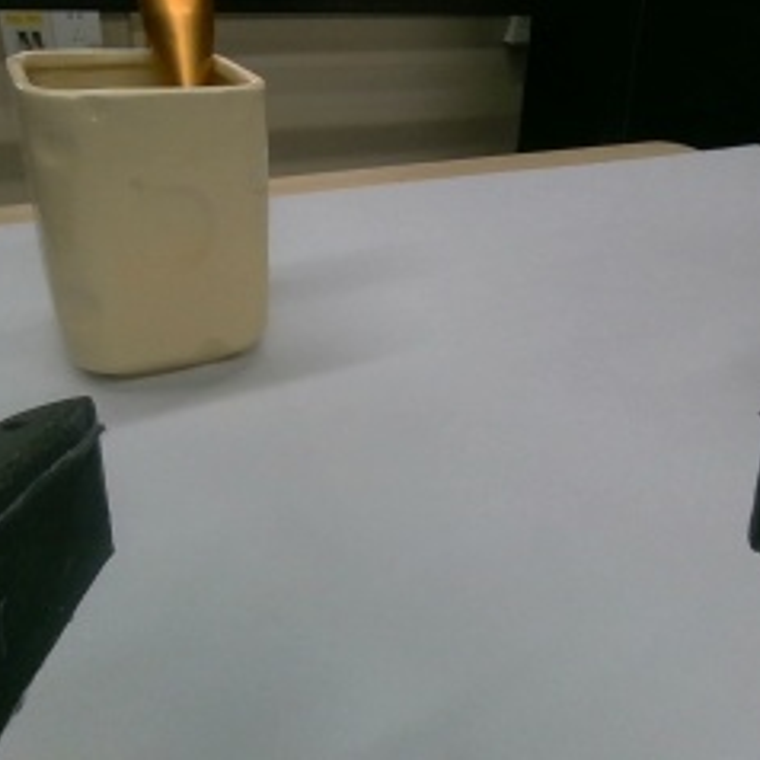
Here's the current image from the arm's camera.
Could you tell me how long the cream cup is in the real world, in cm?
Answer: I'd put the cream cup at 13.1 cm.
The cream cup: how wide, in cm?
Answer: Roughly 7.9 cm.
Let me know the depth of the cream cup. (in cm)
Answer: Depth: 23.7 cm.
